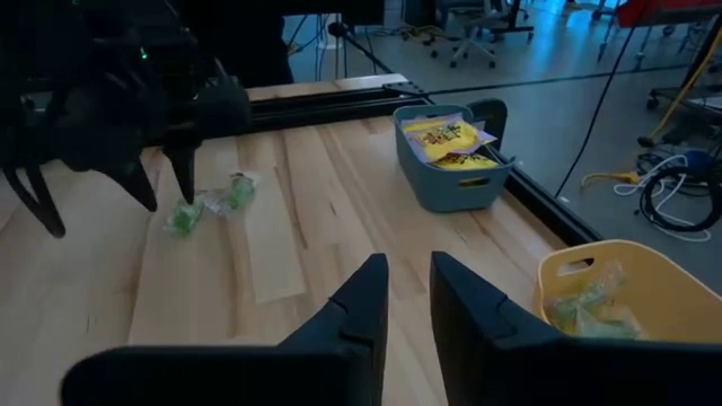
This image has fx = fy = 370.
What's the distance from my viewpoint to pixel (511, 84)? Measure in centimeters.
Approximately 312.2 centimeters
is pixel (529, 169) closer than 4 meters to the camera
Yes
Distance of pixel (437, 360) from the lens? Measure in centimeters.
Approximately 26.0 centimeters
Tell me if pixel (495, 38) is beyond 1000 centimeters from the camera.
No
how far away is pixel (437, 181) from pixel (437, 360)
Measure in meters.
Approximately 0.170 meters
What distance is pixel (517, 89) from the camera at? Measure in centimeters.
Approximately 302.7 centimeters
